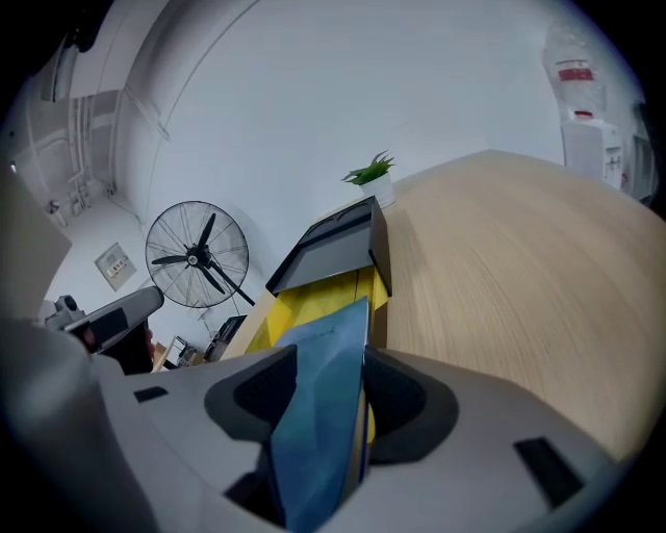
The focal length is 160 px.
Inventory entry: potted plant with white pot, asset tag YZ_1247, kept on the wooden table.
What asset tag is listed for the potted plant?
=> The potted plant's asset tag is YZ_1247.
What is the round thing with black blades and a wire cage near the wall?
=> A fan
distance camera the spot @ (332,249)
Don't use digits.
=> twenty-eight centimetres
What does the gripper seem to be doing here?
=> Handling a blue item at an open box
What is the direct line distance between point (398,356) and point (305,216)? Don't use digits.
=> ninety-four centimetres
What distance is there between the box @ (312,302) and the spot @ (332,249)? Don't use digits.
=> ten centimetres
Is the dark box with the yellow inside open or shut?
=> Open
